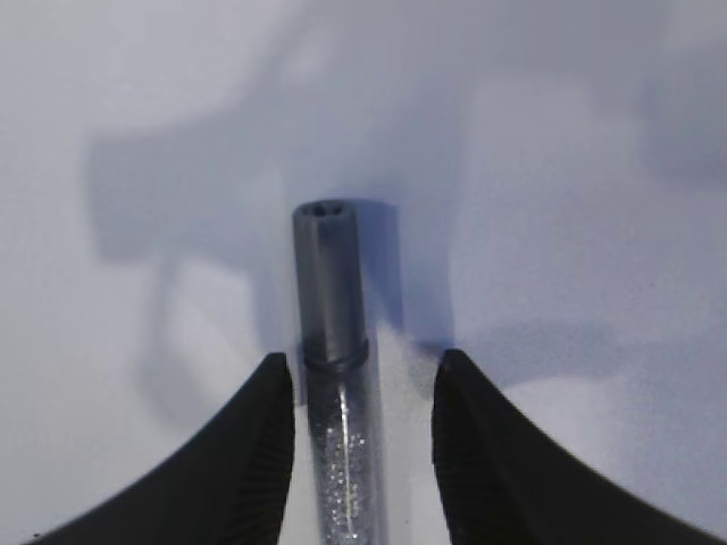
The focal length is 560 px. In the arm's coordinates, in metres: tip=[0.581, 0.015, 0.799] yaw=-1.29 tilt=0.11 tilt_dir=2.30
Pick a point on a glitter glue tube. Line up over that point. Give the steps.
Glitter glue tube: pixel (337, 387)
Where the gripper would land: (360, 368)
Gap right in the image ≈ -0.003 m
Gap up in the image ≈ 0.006 m (measured in the arm's xy plane; from this camera angle, the point appears below the landing spot)
Image right, in the arm's axes = (cos(yaw), sin(yaw)) = (cos(-1.29), sin(-1.29)) = (0.277, -0.961)
Image up, in the arm's axes = (-sin(yaw), cos(yaw)) = (0.961, 0.277)
Move = gap right * image right + gap up * image up = -0.003 * (0.277, -0.961) + 0.006 * (0.961, 0.277) = (0.005, 0.005) m
New position = tip + move = (0.581, 0.015) + (0.005, 0.005) = (0.586, 0.020) m
Length of the move = sqrt(0.005^2 + 0.005^2) = 0.007 m
Lined up already (within 0.02 m)? 0.007 < 0.02, so yes
